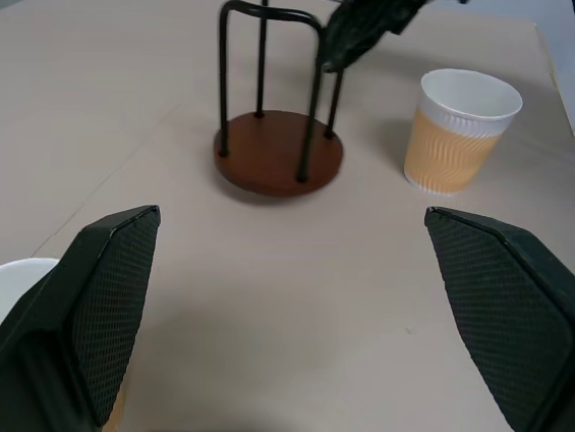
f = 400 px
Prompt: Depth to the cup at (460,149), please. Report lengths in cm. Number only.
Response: 29.5

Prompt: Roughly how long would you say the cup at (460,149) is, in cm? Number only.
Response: 9.7

